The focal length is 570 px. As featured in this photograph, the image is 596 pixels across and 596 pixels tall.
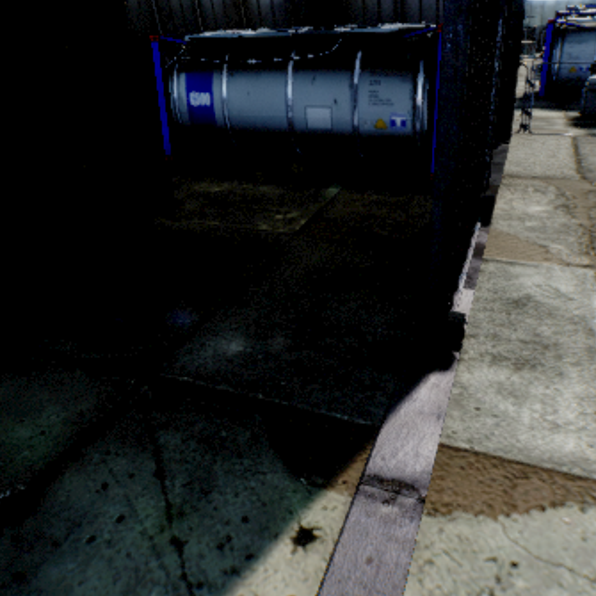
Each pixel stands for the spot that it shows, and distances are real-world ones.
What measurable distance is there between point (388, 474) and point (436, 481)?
1.21ft

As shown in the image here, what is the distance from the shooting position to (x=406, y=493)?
445 cm

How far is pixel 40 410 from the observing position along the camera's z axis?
547 centimetres

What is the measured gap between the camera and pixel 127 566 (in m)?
3.99

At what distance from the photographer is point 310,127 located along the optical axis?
1241cm

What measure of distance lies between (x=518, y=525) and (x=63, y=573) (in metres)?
3.15

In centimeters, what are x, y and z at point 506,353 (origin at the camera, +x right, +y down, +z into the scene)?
(215, 54, 615)

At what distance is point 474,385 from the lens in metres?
5.68

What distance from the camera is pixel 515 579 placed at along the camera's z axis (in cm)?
390

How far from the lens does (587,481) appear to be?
4608 mm

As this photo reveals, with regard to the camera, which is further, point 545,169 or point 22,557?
point 545,169

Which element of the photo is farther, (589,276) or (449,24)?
(589,276)

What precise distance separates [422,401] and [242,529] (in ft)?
6.73

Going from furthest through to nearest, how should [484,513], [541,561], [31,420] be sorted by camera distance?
[31,420], [484,513], [541,561]

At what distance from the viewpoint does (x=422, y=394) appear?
5.49 m

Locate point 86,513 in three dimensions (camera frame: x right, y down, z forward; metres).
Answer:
(-1.61, 1.60, 4.39)

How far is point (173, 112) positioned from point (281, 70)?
3.11m

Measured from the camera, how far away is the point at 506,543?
413 cm

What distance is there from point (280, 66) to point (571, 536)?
35.0 feet

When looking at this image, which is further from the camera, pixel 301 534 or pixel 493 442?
pixel 493 442

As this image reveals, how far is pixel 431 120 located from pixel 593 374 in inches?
279

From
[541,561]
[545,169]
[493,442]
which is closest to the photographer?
[541,561]

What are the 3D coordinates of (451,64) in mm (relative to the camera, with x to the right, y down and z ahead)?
(1277, -1973, 4693)
